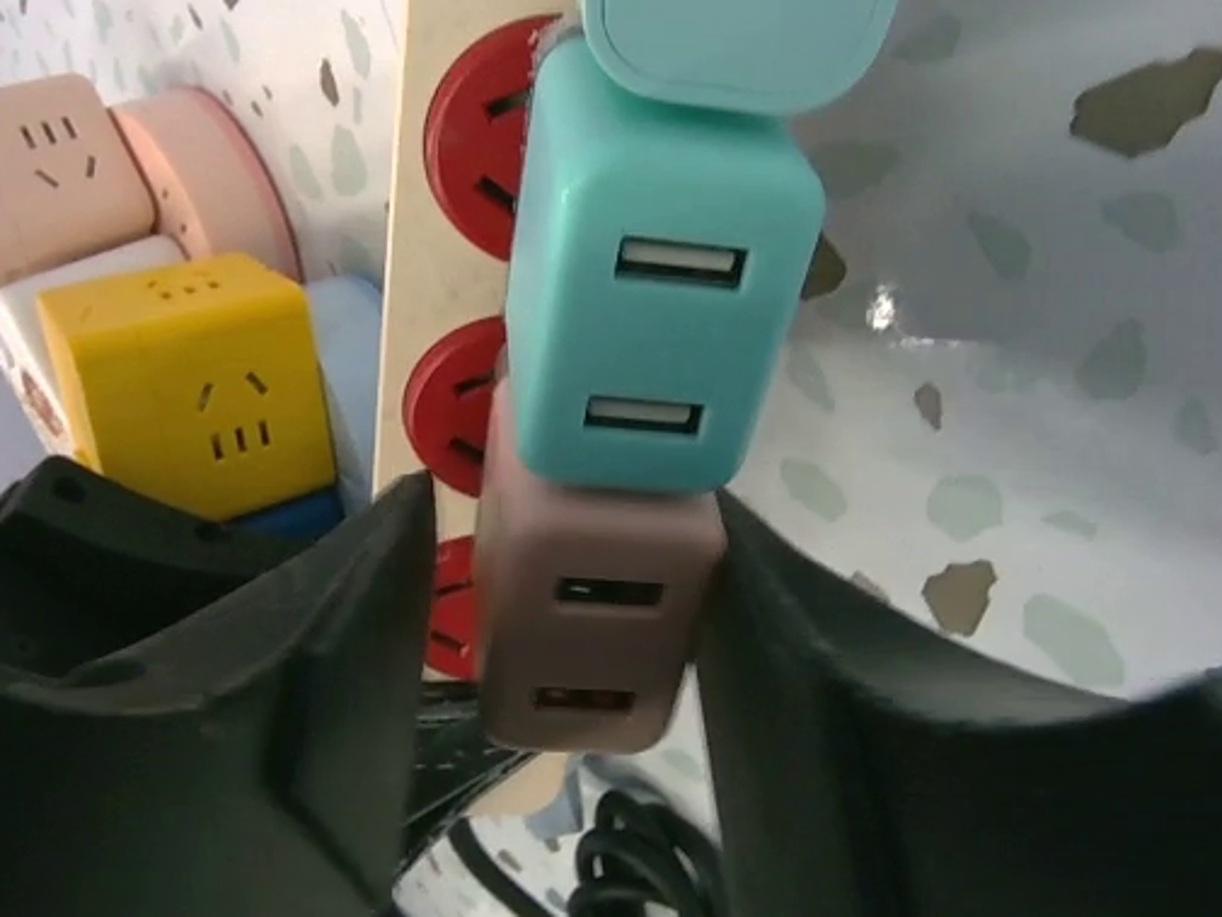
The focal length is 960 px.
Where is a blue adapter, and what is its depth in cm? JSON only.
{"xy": [669, 221], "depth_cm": 9.1}
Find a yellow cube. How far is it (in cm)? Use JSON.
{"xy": [189, 373], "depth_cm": 23.1}
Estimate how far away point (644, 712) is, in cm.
12.6
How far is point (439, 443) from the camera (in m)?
0.156
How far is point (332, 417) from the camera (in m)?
0.258
